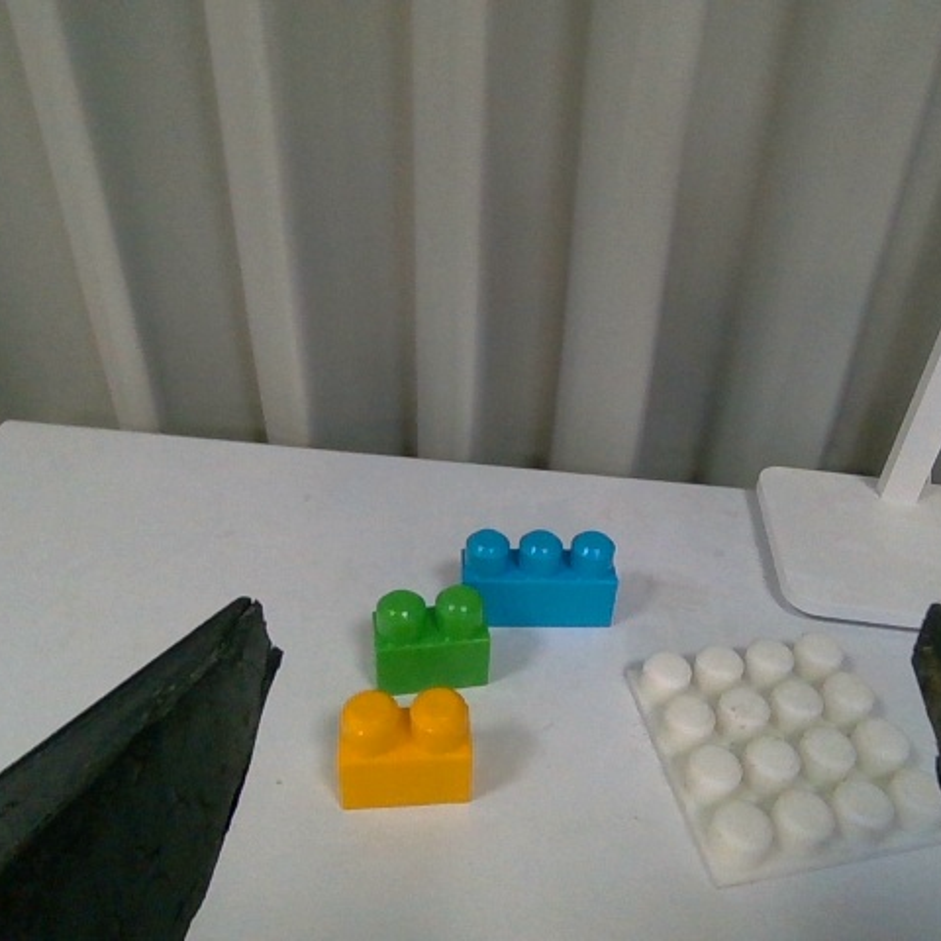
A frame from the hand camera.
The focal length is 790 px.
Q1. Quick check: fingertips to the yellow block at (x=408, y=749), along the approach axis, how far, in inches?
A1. 7 inches

